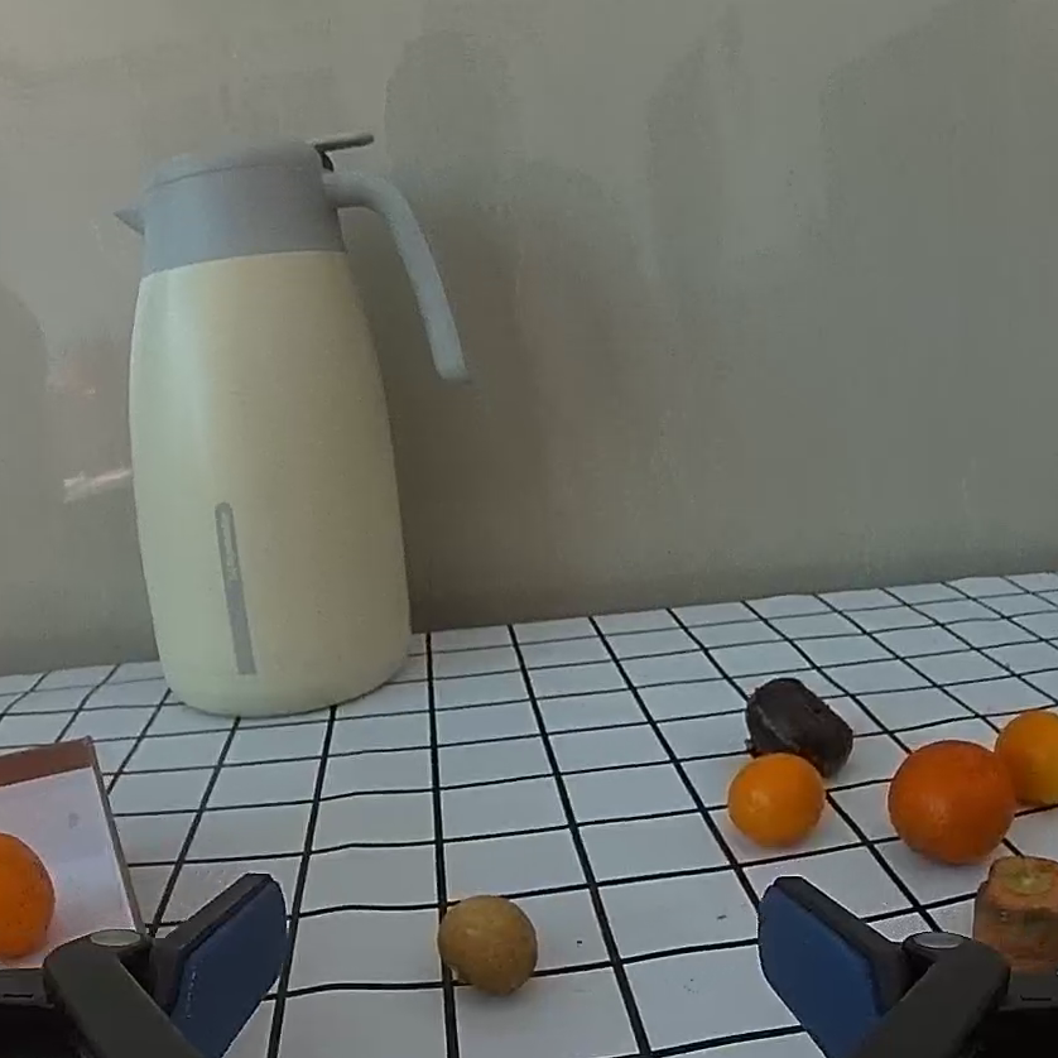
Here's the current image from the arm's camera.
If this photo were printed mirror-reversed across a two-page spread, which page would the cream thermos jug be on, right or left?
Right.
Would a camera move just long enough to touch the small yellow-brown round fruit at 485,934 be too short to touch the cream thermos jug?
Yes.
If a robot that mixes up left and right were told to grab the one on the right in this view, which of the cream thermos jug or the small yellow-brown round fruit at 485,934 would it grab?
The cream thermos jug.
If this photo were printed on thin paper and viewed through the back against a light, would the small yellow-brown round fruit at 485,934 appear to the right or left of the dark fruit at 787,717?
Right.
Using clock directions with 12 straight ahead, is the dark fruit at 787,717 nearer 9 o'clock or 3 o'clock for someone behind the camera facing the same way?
3 o'clock.
